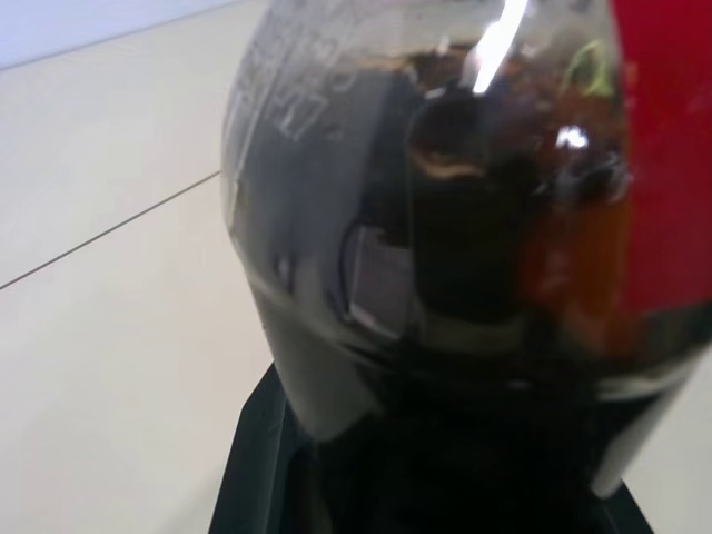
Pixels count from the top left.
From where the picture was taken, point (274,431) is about 69 millimetres away.
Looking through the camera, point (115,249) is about 241 millimetres away.
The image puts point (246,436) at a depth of 69 millimetres.
